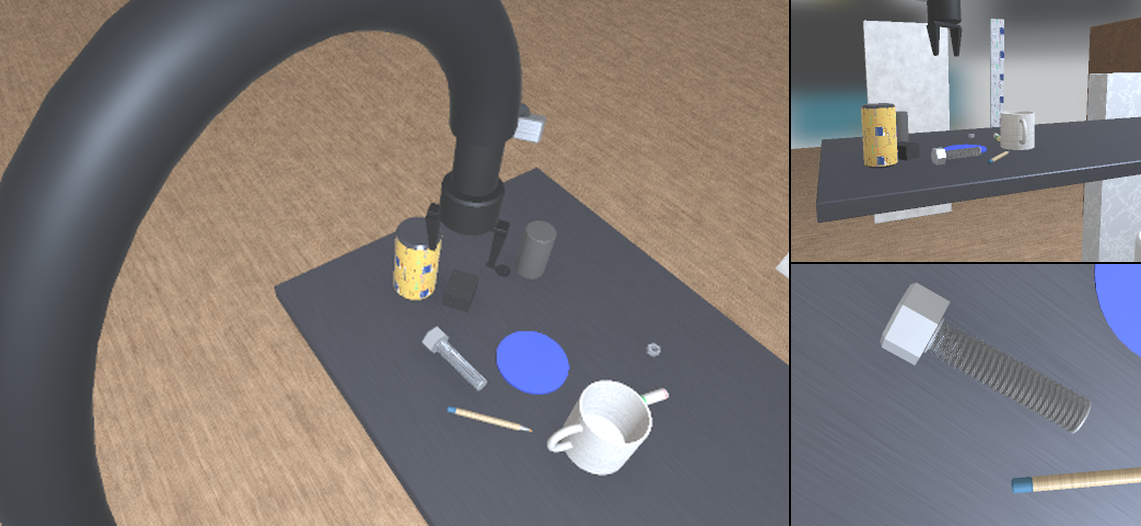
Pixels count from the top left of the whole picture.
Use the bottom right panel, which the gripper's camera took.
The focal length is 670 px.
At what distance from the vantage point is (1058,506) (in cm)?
36.6

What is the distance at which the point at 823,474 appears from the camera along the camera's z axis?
1.205 feet

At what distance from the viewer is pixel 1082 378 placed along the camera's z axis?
0.343 meters

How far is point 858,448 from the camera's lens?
0.362 m

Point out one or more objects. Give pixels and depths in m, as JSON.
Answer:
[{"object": "pen", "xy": [1108, 477], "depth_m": 0.351}, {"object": "bolt", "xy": [977, 359], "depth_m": 0.322}]

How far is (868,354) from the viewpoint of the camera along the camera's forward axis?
1.135 ft

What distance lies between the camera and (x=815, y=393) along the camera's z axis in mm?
354
